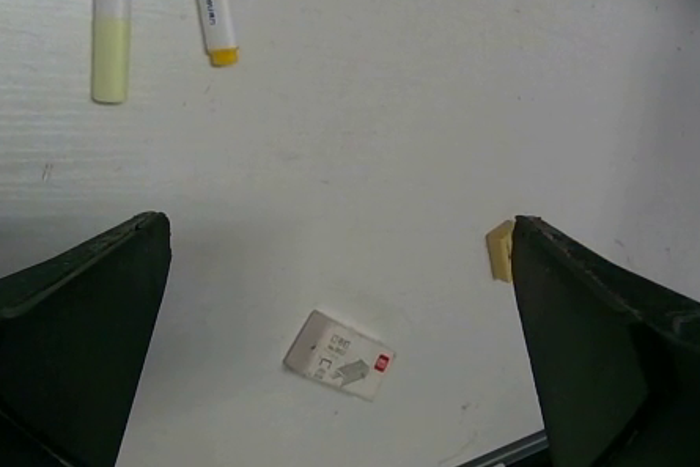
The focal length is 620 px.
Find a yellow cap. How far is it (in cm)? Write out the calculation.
Position in the image: (110, 33)
Opposite edges: (109, 103), (112, 19)
Size in pixels = √((112 − 109)² + (103 − 19)²) = 84 px
True size ≈ 3.1 cm
Distance from the camera = focal length × true size ÷ size in pixels = 620 × 3.1 ÷ 84 = 22.9 cm
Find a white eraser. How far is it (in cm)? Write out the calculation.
Position in the image: (334, 356)
Opposite edges: (326, 384), (353, 330)
Size in pixels = √((353 − 326)² + (384 − 330)²) = 60 px
True size ≈ 2.9 cm
Distance from the camera = focal length × true size ÷ size in pixels = 620 × 2.9 ÷ 60 = 30.0 cm
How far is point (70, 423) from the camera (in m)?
0.100
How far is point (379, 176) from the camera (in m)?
0.322
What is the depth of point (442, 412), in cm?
39.0
